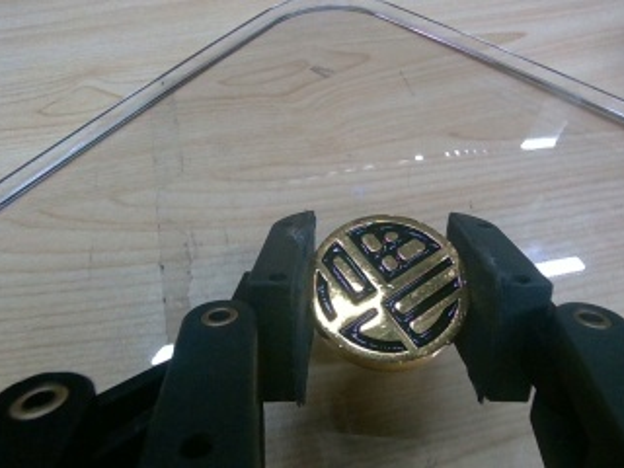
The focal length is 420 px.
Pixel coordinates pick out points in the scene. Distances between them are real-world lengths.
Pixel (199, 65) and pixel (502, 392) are 17 centimeters apart.
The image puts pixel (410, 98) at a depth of 16 centimeters.
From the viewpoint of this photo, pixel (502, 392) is 8 centimeters away.
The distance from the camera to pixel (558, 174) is 14 centimeters.
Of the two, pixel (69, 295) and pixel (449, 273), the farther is pixel (69, 295).
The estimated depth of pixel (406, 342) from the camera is 7 centimeters.
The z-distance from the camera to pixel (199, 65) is 18 centimeters.
